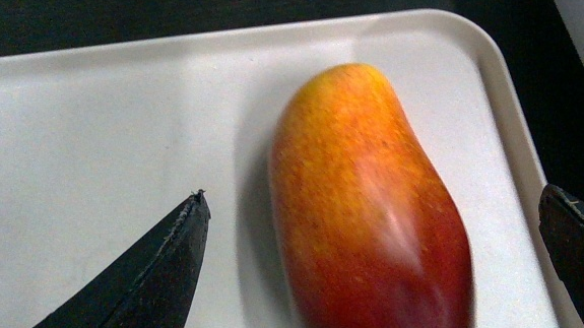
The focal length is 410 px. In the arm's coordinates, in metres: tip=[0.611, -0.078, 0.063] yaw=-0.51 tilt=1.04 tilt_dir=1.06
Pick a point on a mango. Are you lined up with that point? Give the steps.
Mango: pixel (371, 214)
Going straight down, the gripper lands at: (367, 220)
Gap right in the picture ≈ 0.001 m
Gap up in the picture ≈ 0.002 m
Picture right, in the arm's axes = (cos(yaw), sin(yaw)) = (cos(-0.51), sin(-0.51)) = (0.873, -0.488)
Picture up, in the arm's axes = (-sin(yaw), cos(yaw)) = (0.488, 0.873)
Move = gap right · picture right + gap up · picture up = 0.001 · (0.873, -0.488) + 0.002 · (0.488, 0.873) = (0.002, 0.001) m
Target = tip + move = (0.611, -0.078) + (0.002, 0.001) = (0.613, -0.077) m
Length of the move = √(0.002² + 0.001²) = 0.002 m
Lined up (within 0.02 m)? 0.002 < 0.02, so yes
